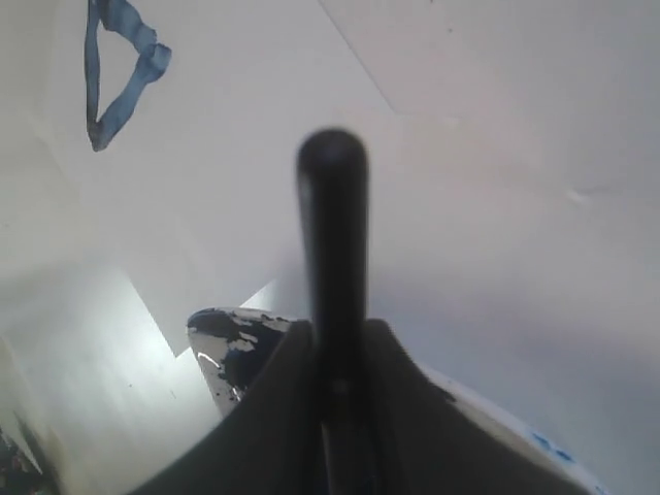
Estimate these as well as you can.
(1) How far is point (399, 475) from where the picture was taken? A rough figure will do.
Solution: 6 cm
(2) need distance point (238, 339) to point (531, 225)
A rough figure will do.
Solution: 15 cm
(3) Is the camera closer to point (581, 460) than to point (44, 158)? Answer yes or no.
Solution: yes
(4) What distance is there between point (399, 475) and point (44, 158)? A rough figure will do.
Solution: 43 cm
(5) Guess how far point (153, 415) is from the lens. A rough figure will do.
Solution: 45 cm
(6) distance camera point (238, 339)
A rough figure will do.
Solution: 24 cm
